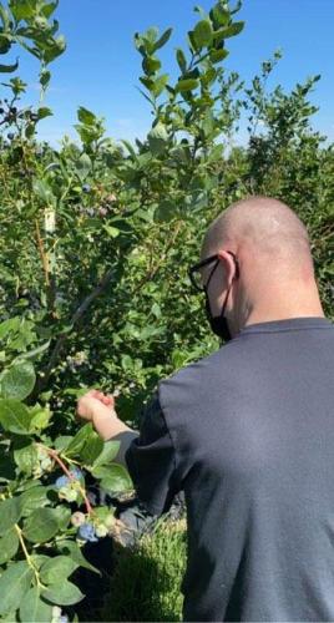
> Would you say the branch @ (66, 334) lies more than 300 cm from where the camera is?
no
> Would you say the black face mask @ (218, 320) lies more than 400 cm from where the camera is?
no
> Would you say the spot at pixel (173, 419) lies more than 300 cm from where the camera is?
no
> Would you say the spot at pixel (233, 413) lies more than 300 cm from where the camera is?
no
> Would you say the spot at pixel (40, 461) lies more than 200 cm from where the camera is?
no
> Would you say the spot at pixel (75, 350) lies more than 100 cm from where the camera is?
yes
